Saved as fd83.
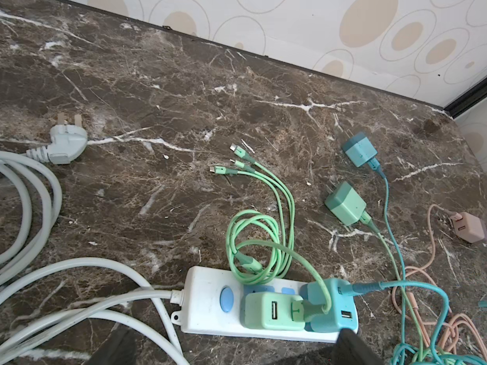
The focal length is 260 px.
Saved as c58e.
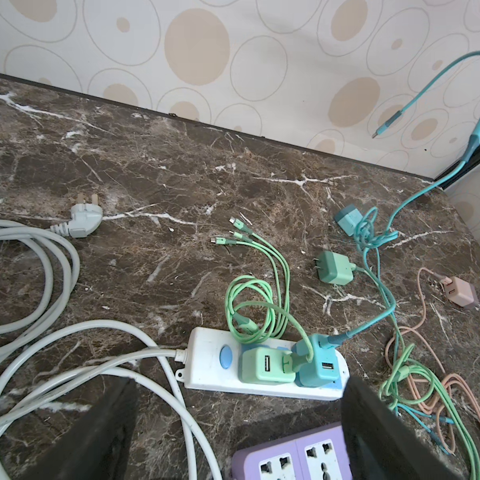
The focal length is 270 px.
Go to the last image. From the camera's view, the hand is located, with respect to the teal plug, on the left.
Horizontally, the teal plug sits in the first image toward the right.
